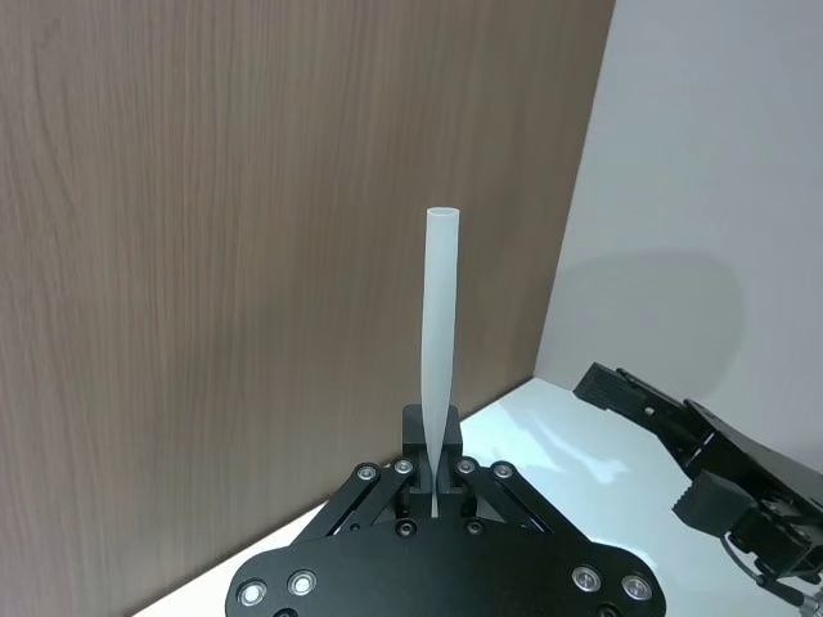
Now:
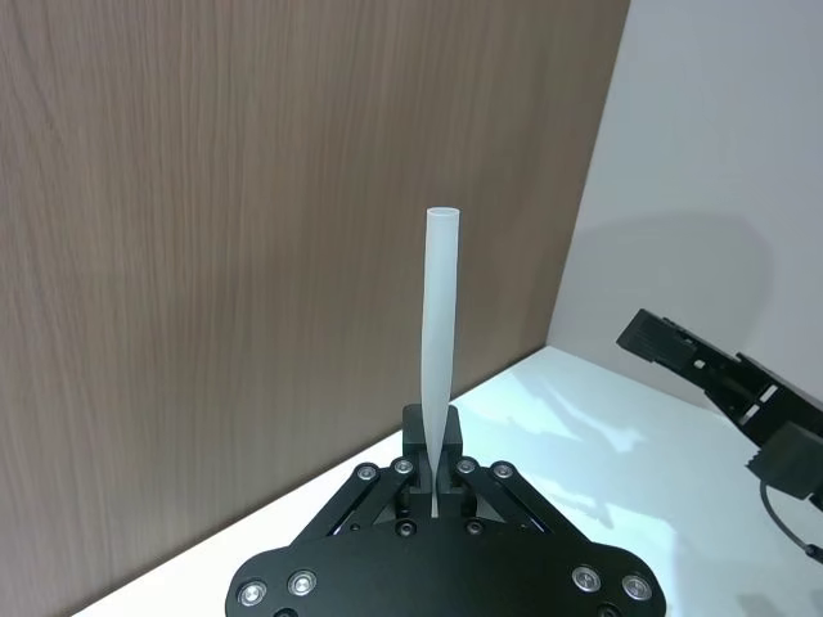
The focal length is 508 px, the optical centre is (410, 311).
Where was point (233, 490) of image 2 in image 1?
[227, 526]
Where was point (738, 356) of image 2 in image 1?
[685, 403]
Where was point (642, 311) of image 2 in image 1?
[595, 365]
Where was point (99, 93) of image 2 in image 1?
[110, 170]
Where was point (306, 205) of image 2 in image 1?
[297, 257]
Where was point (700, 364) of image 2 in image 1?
[649, 411]
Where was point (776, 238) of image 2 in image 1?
[746, 274]
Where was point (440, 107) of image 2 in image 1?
[423, 161]
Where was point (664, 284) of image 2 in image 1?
[644, 318]
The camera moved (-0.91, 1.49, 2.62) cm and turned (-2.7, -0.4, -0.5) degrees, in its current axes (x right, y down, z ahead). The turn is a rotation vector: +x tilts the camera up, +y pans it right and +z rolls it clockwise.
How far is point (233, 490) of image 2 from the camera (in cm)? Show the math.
Match in image 1: (227, 526)
Lens distortion: small
Without the rotation = (227, 526) rotated by (2.7, 0.4, 0.5) degrees = (233, 496)
Disparity in y = 496 - 490 = 6 px, too small to triangulate
Depth by eye ≈ 40.6 cm
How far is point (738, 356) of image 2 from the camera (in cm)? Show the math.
Match in image 1: (685, 403)
Lens distortion: small
Without the rotation = (685, 403) rotated by (2.7, 0.4, 0.5) degrees = (687, 381)
Disparity in x = 687 - 738 = -51 px
Pixels from centre = 687 - 410 = 277 px
Depth = (focal length · move right - pixels from centre · move ahead) / disparity = (508 · (-0.91) - 277 · 2.62) / (-51) = (-462.28 - 725.74) / (-51) = -1188.02 / (-51) = 23.3 cm
